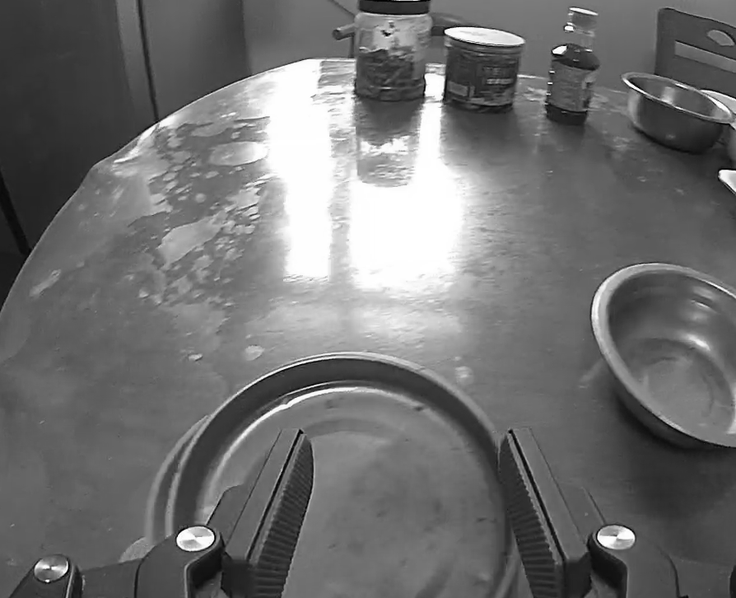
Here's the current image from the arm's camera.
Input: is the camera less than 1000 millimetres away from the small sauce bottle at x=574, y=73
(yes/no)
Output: yes
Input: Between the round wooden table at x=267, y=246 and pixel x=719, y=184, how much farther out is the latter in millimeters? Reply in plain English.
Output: From the camera, pixel x=719, y=184 is more distant than the round wooden table at x=267, y=246 by 111 millimetres.
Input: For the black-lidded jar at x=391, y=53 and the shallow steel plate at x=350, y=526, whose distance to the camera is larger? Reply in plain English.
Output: Looking at the black-lidded jar at x=391, y=53 and the shallow steel plate at x=350, y=526, the one further back is the black-lidded jar.
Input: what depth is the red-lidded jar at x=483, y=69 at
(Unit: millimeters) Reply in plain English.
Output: The distance between the camera and the red-lidded jar at x=483, y=69 comes out to 560 millimetres.
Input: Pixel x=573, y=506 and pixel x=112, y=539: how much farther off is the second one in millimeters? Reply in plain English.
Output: Compared with pixel x=573, y=506, pixel x=112, y=539 is farther from the lens by 122 millimetres.
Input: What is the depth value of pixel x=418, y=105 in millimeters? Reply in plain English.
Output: In camera coordinates, pixel x=418, y=105 has a depth of 610 millimetres.
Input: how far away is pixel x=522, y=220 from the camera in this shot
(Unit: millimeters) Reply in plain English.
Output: The camera is separated from pixel x=522, y=220 by 412 millimetres.
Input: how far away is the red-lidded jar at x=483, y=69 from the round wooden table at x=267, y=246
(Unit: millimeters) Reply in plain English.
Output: The direct distance between the round wooden table at x=267, y=246 and the red-lidded jar at x=483, y=69 works out to 369 millimetres.
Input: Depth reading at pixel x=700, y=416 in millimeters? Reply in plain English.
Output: From the lens, pixel x=700, y=416 is about 256 millimetres away.
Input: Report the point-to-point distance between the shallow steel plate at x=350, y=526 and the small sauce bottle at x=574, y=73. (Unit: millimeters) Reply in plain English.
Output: distance from the shallow steel plate at x=350, y=526 to the small sauce bottle at x=574, y=73 is roughly 571 millimetres
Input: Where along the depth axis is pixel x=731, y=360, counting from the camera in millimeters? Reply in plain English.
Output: In this image, the depth of pixel x=731, y=360 is roughly 273 millimetres.
